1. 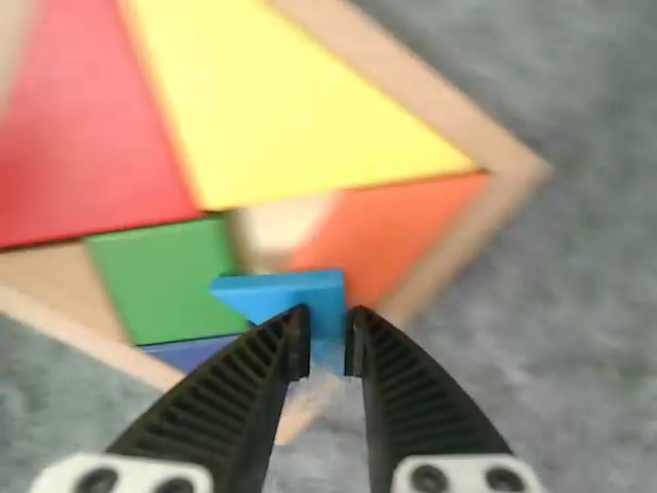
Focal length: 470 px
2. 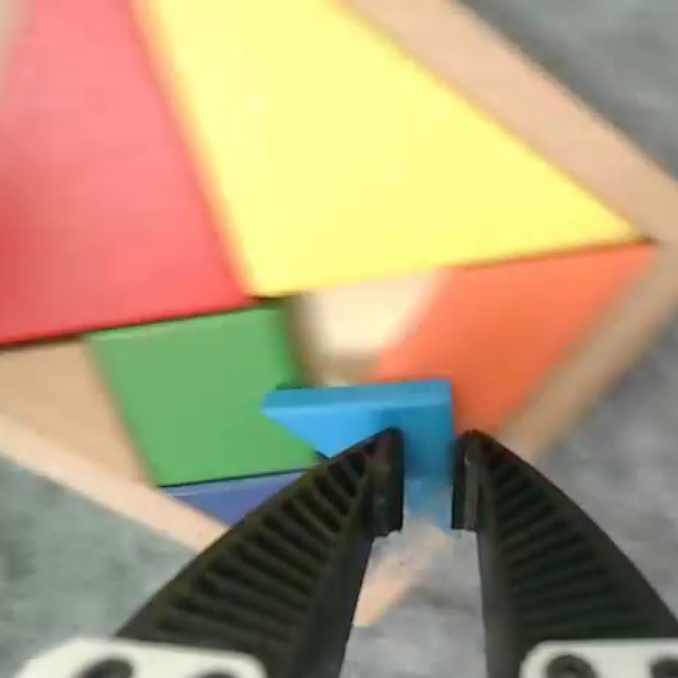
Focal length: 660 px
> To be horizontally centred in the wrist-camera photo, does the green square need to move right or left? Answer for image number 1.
right
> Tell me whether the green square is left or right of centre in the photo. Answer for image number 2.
left
